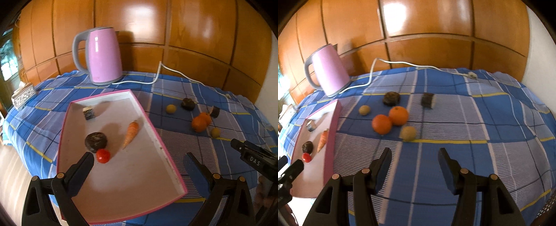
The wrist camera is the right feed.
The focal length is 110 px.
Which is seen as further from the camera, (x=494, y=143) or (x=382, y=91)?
(x=382, y=91)

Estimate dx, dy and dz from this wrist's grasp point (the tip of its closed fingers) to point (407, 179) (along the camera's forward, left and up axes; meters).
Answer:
(0.013, 0.013, -0.050)

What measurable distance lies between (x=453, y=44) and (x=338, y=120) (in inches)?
20.38

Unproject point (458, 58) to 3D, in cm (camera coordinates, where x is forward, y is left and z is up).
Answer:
(39.6, -19.9, 28.6)

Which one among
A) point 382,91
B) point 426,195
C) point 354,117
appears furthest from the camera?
point 382,91

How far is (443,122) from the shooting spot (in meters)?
0.22

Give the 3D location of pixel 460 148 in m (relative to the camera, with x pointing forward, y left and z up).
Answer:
(0.172, -0.080, -0.047)

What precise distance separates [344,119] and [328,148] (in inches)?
4.19

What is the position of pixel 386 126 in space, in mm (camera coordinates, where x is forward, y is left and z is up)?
(191, 52, -10)

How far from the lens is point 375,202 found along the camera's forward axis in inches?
4.51

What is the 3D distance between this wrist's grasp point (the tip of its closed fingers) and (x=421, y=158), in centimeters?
4.5

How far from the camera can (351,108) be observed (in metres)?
0.28

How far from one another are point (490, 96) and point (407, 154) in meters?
0.28

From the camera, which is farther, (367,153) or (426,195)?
(367,153)

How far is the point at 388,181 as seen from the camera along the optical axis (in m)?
0.14

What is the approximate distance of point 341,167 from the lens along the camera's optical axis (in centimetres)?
15.4

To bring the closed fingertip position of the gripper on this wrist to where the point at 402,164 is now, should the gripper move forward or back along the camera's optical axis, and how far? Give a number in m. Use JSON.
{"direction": "forward", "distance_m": 0.031}

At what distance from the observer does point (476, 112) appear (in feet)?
0.75

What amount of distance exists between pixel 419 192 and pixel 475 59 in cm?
54.0

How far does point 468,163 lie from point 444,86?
0.25 m

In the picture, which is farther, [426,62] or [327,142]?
[426,62]

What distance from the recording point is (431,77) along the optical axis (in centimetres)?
34.8

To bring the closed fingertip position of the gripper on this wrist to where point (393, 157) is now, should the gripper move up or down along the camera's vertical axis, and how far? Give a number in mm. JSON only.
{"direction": "down", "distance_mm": 24}

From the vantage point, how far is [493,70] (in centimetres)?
38.9

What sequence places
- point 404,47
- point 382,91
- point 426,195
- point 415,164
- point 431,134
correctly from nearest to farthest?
point 426,195 < point 415,164 < point 431,134 < point 382,91 < point 404,47

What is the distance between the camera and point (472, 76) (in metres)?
0.33

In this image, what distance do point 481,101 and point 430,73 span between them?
0.21 m
